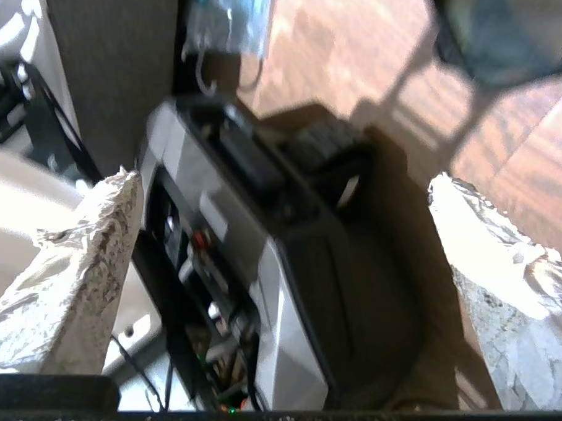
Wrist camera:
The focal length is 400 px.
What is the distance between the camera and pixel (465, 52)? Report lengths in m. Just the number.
0.268
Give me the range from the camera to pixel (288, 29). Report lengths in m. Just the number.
0.635
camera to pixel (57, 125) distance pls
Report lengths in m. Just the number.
0.515
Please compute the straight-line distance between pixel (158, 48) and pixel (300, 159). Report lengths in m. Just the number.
0.420
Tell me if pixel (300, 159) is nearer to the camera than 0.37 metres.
no
